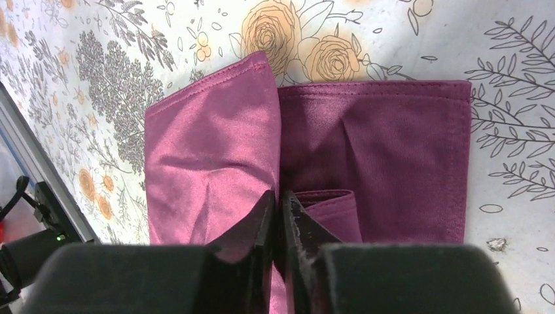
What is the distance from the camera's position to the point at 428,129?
0.120m

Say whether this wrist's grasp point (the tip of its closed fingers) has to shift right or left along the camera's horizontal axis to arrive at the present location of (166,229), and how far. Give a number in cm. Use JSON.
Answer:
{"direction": "left", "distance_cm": 8.5}

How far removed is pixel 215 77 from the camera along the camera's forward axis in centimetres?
16.2

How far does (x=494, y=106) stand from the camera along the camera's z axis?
106 mm

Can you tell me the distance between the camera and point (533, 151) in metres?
0.103

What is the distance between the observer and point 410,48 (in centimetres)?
11.7

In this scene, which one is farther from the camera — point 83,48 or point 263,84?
point 83,48

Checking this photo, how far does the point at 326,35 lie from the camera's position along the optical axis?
0.444 ft

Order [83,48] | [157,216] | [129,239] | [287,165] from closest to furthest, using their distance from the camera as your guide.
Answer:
1. [287,165]
2. [157,216]
3. [83,48]
4. [129,239]

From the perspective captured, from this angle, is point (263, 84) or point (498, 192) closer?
point (498, 192)

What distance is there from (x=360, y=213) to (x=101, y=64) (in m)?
0.260

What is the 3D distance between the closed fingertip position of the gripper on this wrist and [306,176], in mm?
18

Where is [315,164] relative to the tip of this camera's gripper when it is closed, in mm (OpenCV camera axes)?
(19, -16, 2)

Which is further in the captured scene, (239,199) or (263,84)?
(239,199)

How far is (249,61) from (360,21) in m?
0.058

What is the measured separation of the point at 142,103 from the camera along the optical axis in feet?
0.765

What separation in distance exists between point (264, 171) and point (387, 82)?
7.5 centimetres

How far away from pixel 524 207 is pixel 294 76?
0.115 m

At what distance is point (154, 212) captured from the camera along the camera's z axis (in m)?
0.216

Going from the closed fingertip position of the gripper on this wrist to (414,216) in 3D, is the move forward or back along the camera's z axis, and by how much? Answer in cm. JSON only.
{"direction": "back", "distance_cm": 1.9}

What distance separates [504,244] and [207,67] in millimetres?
181

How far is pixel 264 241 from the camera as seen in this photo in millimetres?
81

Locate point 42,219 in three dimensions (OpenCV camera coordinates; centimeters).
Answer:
(-34.8, 8.7, 40.9)

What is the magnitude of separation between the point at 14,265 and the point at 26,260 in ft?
0.037

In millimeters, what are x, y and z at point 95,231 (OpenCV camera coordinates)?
(-235, 90, 355)

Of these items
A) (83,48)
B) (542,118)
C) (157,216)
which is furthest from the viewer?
(83,48)

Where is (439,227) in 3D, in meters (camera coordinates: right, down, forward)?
(0.071, 0.030, 0.126)
